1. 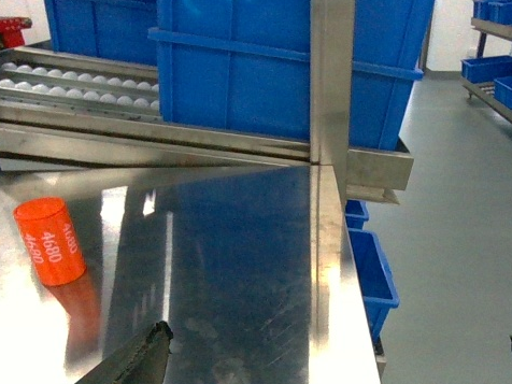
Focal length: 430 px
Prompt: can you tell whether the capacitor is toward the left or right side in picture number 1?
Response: left

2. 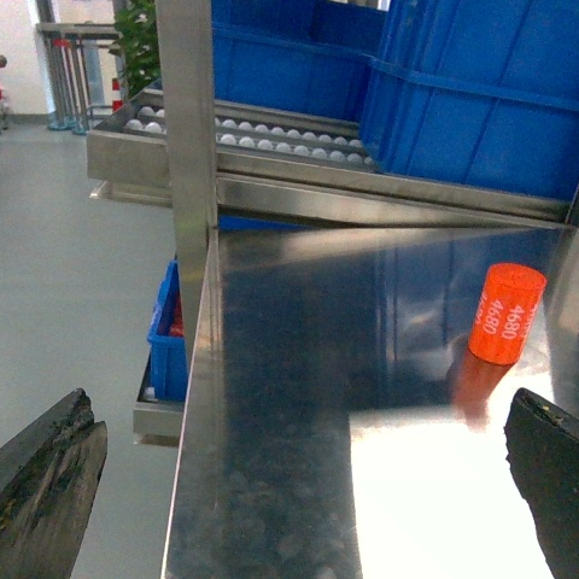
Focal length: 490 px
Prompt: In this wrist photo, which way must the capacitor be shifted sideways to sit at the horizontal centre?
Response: left

